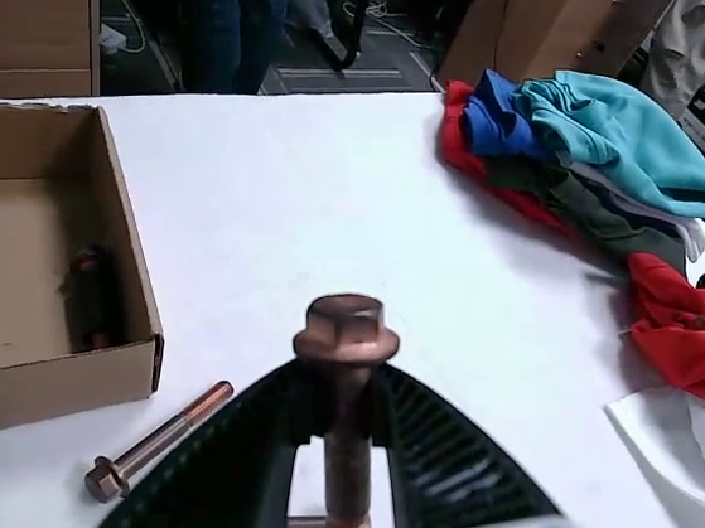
Can you tell how far the box near (x=44, y=226) is from the camera? Reply in plain English. Answer: Depth: 0.33 m.
What's the depth to the loose bolt near (x=157, y=442)? Reply in plain English. Answer: Roughly 0.25 m from the viewpoint.
I need to know: is the copper bolt near (x=347, y=333) over 0.06 m from the camera? Reply YES or NO. Answer: YES
how far between the spot at pixel (x=63, y=246) and the copper bolt near (x=347, y=333)
Reply in plain English. Answer: 0.26 m
Guess how far the spot at pixel (x=213, y=468) is from the lens. Reply in plain English. Answer: The depth is 0.09 m.
